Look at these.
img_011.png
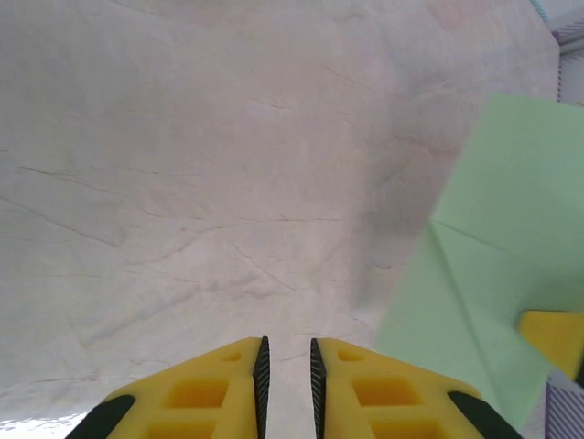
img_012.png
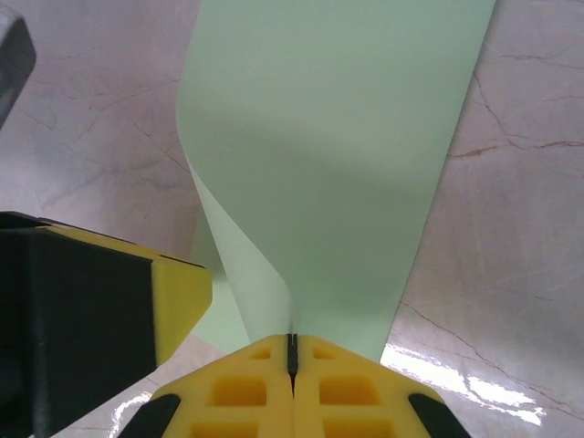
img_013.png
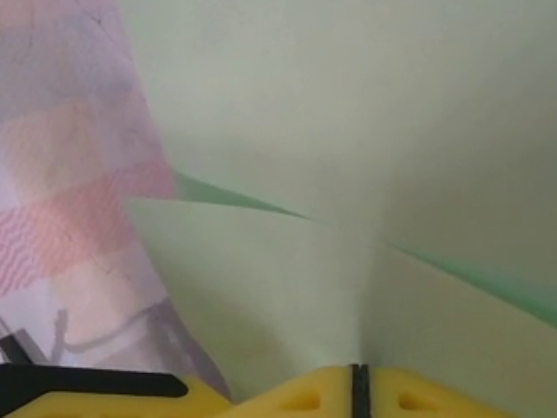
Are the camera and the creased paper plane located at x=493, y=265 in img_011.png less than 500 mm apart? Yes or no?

yes

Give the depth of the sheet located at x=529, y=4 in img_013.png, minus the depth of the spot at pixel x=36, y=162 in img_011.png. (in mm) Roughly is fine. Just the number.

-115

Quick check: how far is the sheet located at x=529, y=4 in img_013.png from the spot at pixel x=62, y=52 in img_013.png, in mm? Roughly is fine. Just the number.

132

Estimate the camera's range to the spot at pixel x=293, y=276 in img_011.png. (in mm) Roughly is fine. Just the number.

261

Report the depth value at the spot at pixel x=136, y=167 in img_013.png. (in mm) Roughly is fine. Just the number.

147

